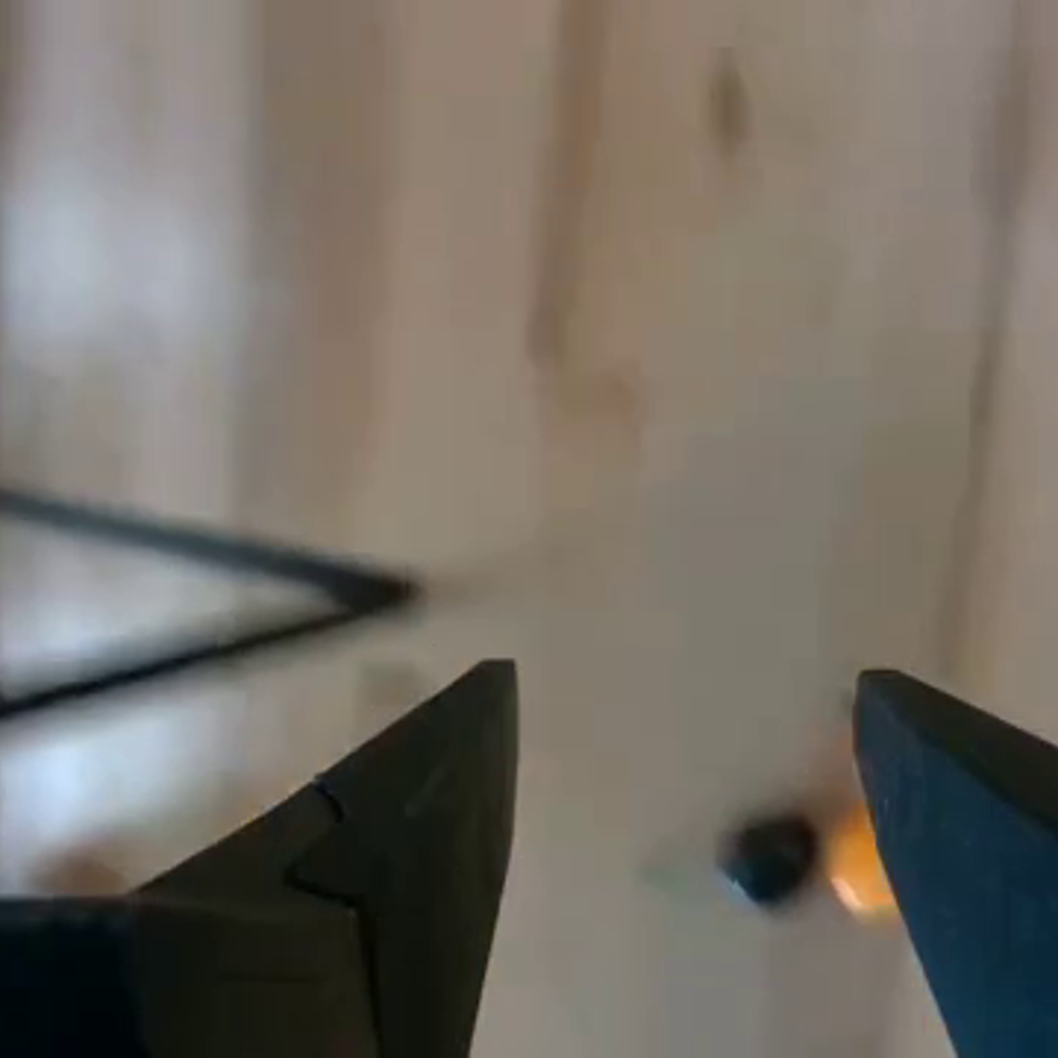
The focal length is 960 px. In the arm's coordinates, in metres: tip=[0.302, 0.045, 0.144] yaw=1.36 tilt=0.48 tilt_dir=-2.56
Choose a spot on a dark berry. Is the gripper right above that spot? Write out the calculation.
Dark berry: pixel (771, 862)
Spot straight below the gripper: (835, 602)
Gap right in the image ≈ -0.014 m
Gap up in the image ≈ -0.064 m
Image right, in the arm's axes = (cos(yaw), sin(yaw)) = (cos(1.36), sin(1.36)) = (0.209, 0.978)
Image up, in the arm's axes = (-sin(yaw), cos(yaw)) = (-0.978, 0.209)
Move = gap right × image right + gap up × image up = -0.014 × (0.209, 0.978) + (-0.064) × (-0.978, 0.209) = (0.060, -0.027) m
Target = tip + move = (0.302, 0.045) + (0.060, -0.027) = (0.362, 0.018) m
Length of the move = √(0.060² + (-0.027)²) = 0.066 m
Lined up (within 0.02 m)? 0.066 ≥ 0.02, so no
